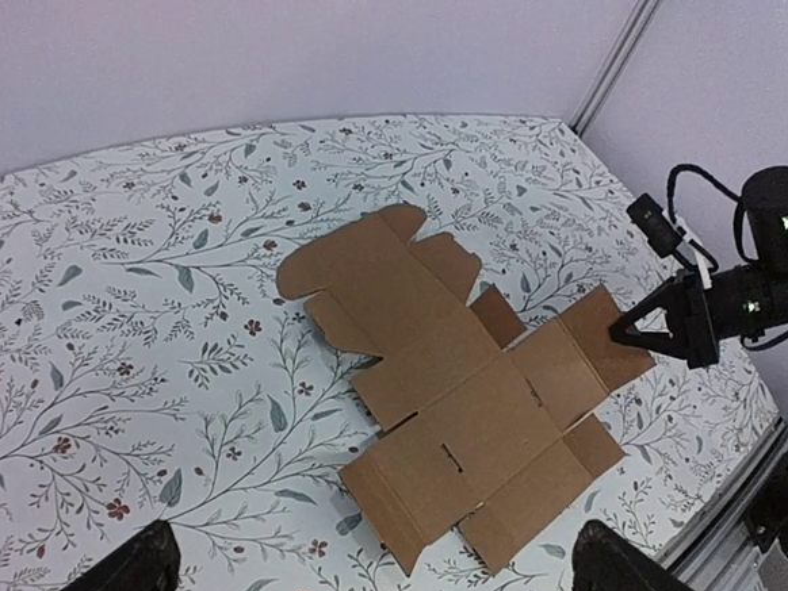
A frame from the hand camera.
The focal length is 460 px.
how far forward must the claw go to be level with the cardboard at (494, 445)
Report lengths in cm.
24 centimetres
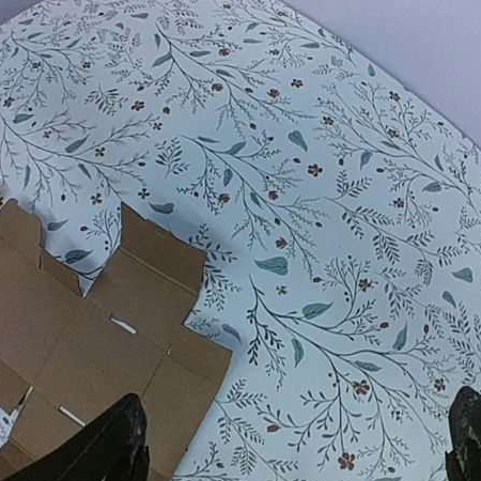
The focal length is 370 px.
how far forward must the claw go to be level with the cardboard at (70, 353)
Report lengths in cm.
15 centimetres
